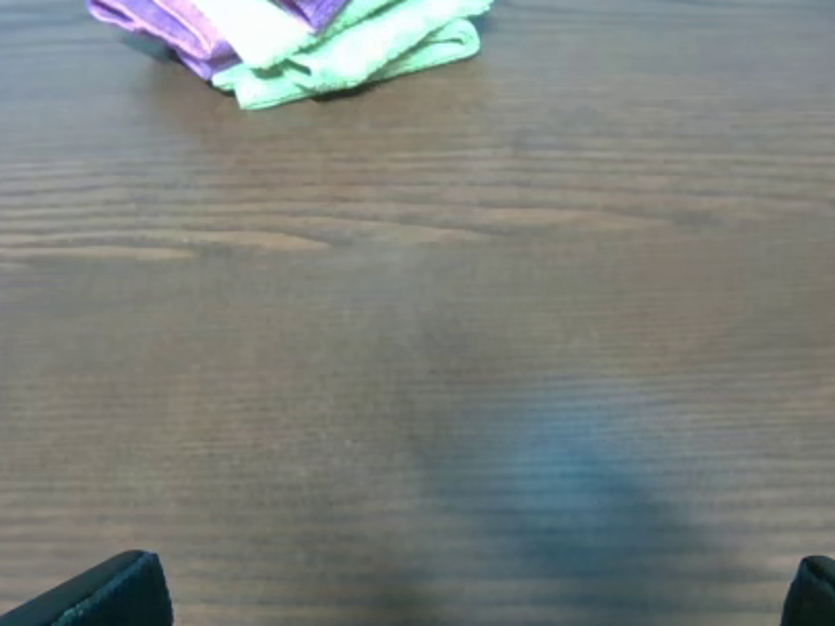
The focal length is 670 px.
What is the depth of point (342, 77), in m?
0.372
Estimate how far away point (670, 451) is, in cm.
23.9
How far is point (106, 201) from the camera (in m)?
0.331
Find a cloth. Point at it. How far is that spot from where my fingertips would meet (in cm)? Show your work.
Where the fingertips would meet: at (464, 587), depth: about 9.5 cm
Cloth: at (325, 69), depth: about 36.8 cm
Ahead = object depth - fingertip depth = 36.8 - 9.5 = 27.3 cm
Right of the fingertips: about -7.9 cm
Down from the fingertips: about -18.8 cm
Distance = sqrt(ahead^2 + right^2 + down^2) = sqrt(27.3^2 + (-7.9)^2 + (-18.8)^2) = 34.1 cm
